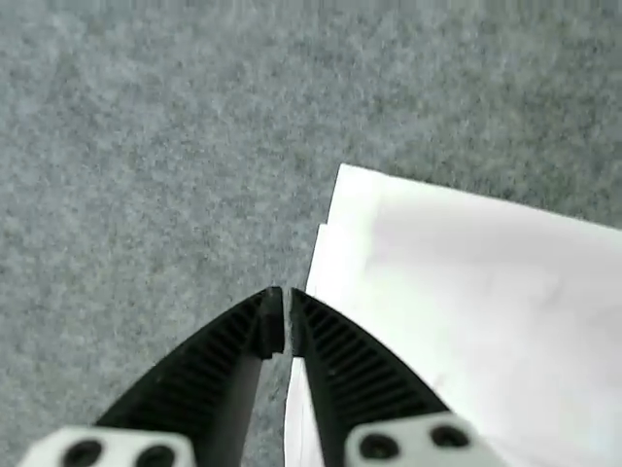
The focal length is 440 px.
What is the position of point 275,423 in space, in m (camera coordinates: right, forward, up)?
(-0.012, 0.211, -0.092)

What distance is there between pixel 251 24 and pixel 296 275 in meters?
0.103

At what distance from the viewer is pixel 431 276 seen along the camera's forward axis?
191 millimetres

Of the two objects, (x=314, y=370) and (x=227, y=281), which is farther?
(x=227, y=281)

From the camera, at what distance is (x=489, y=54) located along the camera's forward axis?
6.75 inches

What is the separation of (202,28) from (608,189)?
6.91 inches

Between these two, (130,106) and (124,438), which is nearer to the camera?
(124,438)

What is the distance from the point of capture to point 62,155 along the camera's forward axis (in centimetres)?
18.6

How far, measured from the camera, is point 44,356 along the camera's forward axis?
20.8 centimetres

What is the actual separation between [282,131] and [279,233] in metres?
0.043

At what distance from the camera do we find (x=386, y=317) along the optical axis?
0.643 ft

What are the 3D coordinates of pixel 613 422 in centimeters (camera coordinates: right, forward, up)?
(14.7, 20.5, -9.0)

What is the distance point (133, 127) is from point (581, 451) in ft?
0.824

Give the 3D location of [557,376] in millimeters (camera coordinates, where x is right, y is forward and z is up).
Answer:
(116, 200, -66)

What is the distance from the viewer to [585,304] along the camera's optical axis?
0.192m

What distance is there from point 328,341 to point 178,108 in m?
0.119

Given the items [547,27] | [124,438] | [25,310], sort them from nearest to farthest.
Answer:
[124,438] → [547,27] → [25,310]

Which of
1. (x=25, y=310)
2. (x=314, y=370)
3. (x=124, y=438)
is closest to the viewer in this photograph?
(x=124, y=438)

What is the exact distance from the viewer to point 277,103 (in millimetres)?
178

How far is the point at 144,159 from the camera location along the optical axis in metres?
0.185

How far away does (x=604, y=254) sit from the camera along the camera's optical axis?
187 millimetres

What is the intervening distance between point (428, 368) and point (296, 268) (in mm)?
75
